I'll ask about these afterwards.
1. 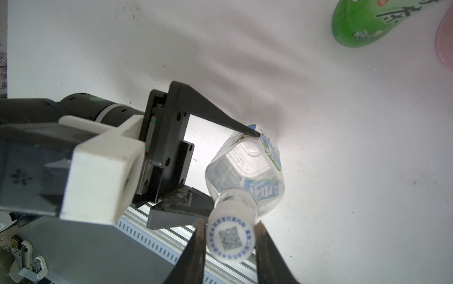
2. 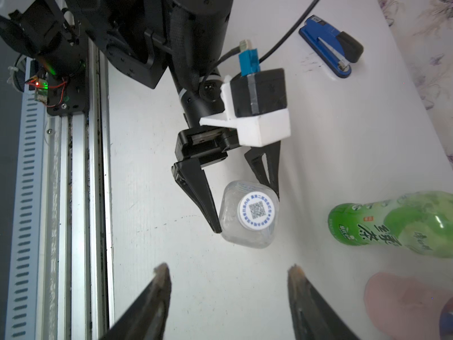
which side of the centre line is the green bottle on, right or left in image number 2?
right
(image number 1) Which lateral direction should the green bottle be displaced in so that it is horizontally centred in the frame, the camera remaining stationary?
left
